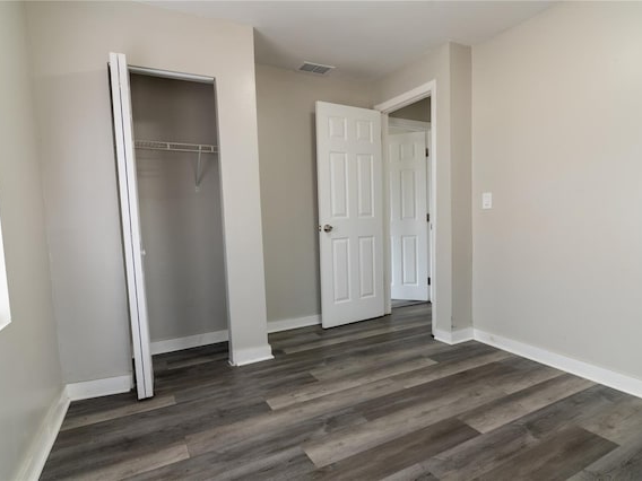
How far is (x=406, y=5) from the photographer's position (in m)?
2.40

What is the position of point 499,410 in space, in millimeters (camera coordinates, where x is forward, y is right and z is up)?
(1978, 986, -940)

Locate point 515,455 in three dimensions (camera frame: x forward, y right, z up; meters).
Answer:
(1.61, 0.88, -0.97)

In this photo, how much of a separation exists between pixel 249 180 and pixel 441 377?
193 centimetres

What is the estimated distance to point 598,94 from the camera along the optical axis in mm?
2191

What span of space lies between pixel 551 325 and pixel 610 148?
1.25 metres

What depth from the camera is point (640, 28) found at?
78.0 inches

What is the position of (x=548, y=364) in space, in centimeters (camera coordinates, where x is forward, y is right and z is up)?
(255, 163, -89)

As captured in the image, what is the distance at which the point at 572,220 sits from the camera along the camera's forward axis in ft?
7.80

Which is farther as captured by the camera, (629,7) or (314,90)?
(314,90)

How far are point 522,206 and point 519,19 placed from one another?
135cm

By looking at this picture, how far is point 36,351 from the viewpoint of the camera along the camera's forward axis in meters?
1.85

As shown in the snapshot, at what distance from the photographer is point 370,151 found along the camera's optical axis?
3680 millimetres

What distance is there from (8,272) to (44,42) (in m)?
1.47

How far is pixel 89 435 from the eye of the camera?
190 centimetres

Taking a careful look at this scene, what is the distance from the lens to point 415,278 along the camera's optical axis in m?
4.58

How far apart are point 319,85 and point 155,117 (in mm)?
1593

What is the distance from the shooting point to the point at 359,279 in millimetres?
3726

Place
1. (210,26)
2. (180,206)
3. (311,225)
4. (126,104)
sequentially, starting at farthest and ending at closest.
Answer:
1. (311,225)
2. (180,206)
3. (210,26)
4. (126,104)

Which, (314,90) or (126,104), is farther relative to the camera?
(314,90)

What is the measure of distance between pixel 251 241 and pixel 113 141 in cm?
109

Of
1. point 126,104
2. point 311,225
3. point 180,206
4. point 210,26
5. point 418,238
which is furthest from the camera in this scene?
point 418,238

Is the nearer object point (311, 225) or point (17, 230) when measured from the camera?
point (17, 230)
